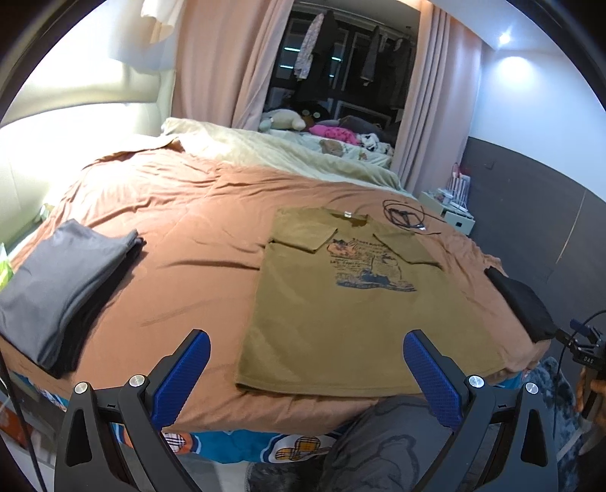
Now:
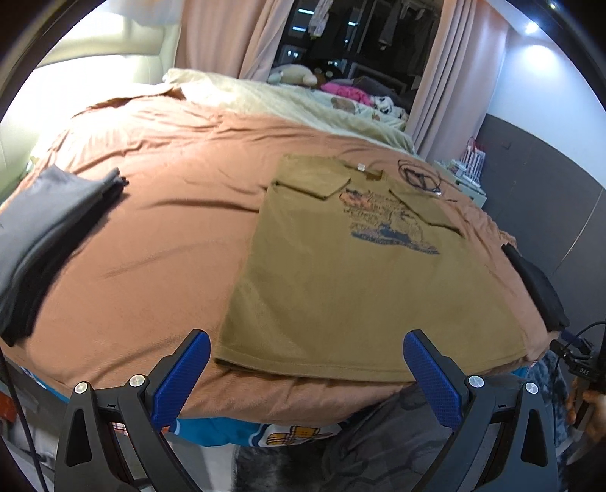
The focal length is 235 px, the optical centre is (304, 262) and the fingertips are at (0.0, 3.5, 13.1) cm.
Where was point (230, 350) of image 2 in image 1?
[246, 378]
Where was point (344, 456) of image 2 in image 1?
[335, 457]
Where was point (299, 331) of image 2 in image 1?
[295, 363]
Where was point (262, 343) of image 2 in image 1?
[268, 372]
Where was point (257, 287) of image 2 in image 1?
[263, 333]
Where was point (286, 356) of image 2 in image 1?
[286, 381]
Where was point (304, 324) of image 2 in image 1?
[299, 358]
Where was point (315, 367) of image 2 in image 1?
[307, 387]
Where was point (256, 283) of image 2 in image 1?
[262, 330]
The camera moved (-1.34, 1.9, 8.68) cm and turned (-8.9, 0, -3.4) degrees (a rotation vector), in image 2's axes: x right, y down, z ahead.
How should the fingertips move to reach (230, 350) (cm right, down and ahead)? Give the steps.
Match in image 1: (246, 378)
Lens distortion: too large to triangulate
Depth: about 18.2 cm
Right of the camera: about -6.3 cm
Down from the camera: about 7.5 cm
Offset = (right, down, depth) - fingertips = (-6.3, 7.5, 18.2) - (0.0, 3.5, 13.1) = (-6.3, 4.0, 5.1) cm
If I closed now, would that point be between the fingertips? no
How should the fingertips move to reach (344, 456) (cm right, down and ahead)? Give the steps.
Match in image 1: (335, 457)
Lens distortion: too large to triangulate
Depth: about 17.8 cm
Right of the camera: about 4.1 cm
Down from the camera: about 20.0 cm
Offset = (right, down, depth) - fingertips = (4.1, 20.0, 17.8) - (0.0, 3.5, 13.1) = (4.1, 16.5, 4.7) cm
If I closed now, would that point be between the fingertips? no
